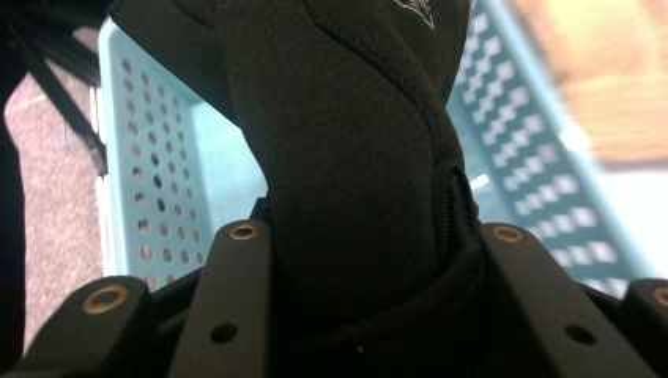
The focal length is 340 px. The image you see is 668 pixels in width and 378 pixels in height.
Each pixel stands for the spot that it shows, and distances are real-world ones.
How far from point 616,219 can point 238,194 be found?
0.685 ft

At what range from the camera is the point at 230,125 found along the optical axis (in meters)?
0.258

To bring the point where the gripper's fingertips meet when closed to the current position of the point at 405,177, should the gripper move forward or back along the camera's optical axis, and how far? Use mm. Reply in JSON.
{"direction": "back", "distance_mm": 34}

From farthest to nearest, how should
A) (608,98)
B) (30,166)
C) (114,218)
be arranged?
1. (30,166)
2. (608,98)
3. (114,218)

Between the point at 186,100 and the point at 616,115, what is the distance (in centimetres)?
28.8

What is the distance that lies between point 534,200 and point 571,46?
0.332ft

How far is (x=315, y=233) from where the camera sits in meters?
0.072

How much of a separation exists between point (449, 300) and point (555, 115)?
0.114 meters

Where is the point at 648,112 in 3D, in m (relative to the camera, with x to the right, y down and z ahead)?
(0.180, -0.044, 0.195)

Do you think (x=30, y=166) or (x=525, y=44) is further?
(x=30, y=166)

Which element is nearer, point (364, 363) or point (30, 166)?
point (364, 363)

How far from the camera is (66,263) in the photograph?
39.64 inches

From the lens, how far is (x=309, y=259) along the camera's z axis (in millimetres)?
72

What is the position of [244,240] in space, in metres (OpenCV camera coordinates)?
(-0.020, 0.012, 0.078)

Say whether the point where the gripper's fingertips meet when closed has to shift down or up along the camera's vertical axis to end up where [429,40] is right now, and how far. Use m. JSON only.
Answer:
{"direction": "up", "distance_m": 0.033}

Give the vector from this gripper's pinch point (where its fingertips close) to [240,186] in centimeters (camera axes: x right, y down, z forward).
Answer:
(-7.2, 0.3, 13.6)

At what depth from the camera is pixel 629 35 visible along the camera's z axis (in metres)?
0.204

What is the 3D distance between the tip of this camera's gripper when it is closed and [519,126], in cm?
10.9

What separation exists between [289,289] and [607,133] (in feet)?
0.699

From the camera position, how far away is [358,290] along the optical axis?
0.070 metres

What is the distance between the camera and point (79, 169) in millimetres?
1080

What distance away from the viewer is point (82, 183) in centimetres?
106.4

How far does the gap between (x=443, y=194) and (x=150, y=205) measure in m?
0.175

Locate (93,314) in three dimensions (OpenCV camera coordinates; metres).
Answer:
(-0.040, 0.021, 0.057)

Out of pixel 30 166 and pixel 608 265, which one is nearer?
pixel 608 265

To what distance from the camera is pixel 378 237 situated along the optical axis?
0.232 feet

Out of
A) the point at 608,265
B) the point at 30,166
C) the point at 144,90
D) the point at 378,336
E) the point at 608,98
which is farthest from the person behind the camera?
the point at 30,166
